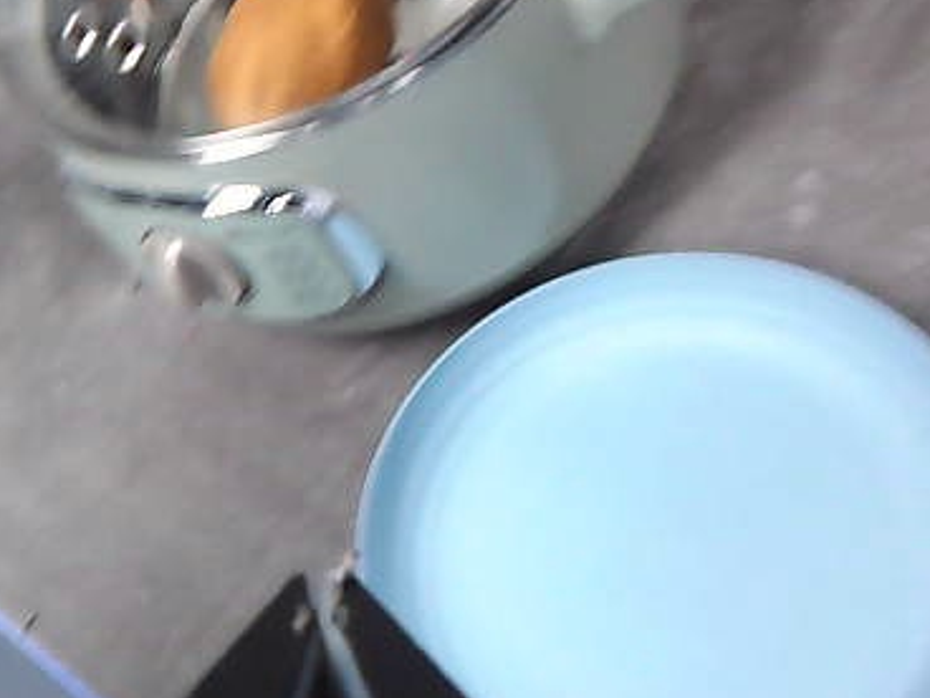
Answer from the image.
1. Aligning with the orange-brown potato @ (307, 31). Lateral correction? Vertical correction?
5 millimeters left; 42 millimeters up
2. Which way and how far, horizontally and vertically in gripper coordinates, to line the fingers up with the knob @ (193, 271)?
44 millimeters left; 34 millimeters down
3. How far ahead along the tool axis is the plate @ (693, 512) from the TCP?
about 219 millimeters
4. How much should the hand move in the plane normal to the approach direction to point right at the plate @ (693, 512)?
122 millimeters right; 103 millimeters down
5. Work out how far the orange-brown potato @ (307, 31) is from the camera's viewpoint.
about 405 millimeters
